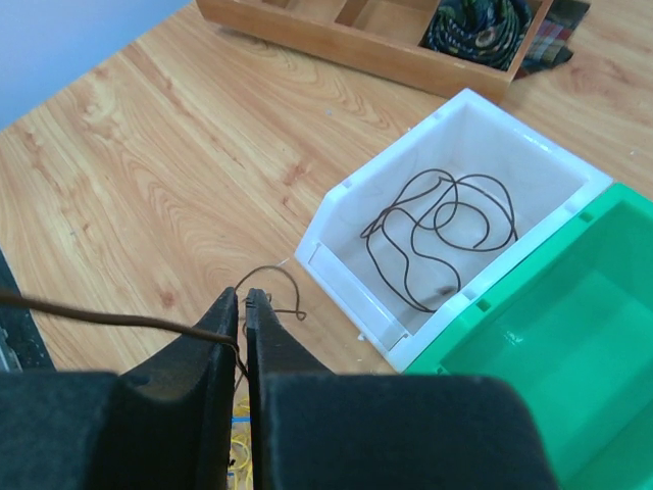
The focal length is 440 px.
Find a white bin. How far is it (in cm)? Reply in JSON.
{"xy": [468, 140], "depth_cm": 35.1}
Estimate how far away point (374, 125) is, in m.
0.43
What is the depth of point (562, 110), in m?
0.40
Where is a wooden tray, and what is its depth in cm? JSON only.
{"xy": [360, 33], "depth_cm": 41.6}
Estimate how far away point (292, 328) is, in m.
0.36
